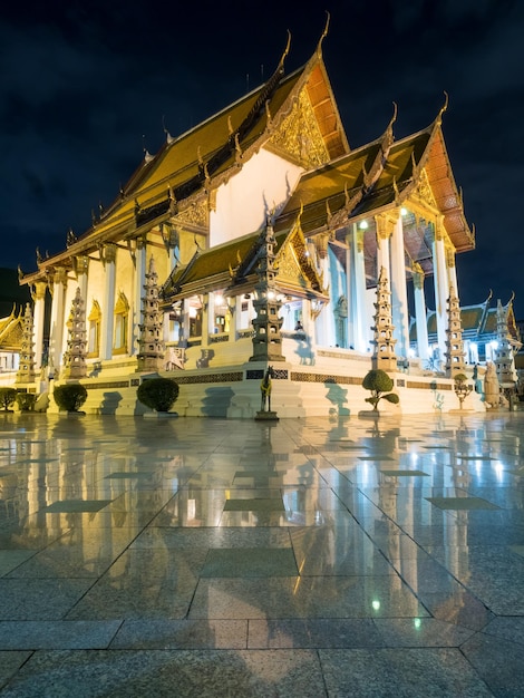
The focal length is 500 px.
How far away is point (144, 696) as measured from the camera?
1.27 metres

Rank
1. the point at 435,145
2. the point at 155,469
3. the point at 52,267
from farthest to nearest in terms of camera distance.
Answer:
the point at 52,267 → the point at 435,145 → the point at 155,469

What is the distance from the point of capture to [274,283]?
56.4ft

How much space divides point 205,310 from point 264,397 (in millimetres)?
9040

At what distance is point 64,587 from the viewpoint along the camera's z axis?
2.00 m

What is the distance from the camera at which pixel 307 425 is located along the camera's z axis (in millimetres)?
11969

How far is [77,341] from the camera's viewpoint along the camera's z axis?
25641 mm

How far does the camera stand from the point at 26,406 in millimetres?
24391

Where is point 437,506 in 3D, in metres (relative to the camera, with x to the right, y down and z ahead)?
(1.18, 1.06, 3.36)

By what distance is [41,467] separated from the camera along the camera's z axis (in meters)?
5.34

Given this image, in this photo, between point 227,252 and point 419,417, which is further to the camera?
point 227,252

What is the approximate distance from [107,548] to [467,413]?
2100cm

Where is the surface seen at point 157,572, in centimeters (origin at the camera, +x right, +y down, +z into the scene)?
(-45, 96, 215)

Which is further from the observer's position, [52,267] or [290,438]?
[52,267]

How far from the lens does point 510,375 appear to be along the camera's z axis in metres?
31.2

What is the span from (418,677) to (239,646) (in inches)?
20.5

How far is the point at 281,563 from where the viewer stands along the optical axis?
2254 millimetres

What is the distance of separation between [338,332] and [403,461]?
83.8ft

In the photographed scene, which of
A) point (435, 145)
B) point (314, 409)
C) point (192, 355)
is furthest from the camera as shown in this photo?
point (435, 145)

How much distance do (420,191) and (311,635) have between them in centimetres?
3061

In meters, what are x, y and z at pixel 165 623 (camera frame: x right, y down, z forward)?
(-0.32, 0.91, 1.66)

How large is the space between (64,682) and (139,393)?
1531cm
